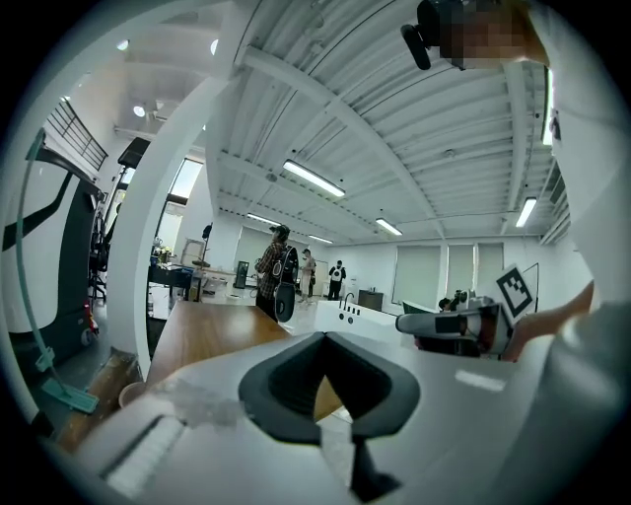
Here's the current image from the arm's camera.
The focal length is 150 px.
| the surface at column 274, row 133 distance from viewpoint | 1.7 m |
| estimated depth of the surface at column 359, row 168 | 2.2 m |
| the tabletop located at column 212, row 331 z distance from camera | 0.5 m |
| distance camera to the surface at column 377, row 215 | 3.8 m |
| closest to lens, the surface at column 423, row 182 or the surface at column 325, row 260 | the surface at column 423, row 182 |
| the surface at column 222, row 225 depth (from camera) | 5.0 m |
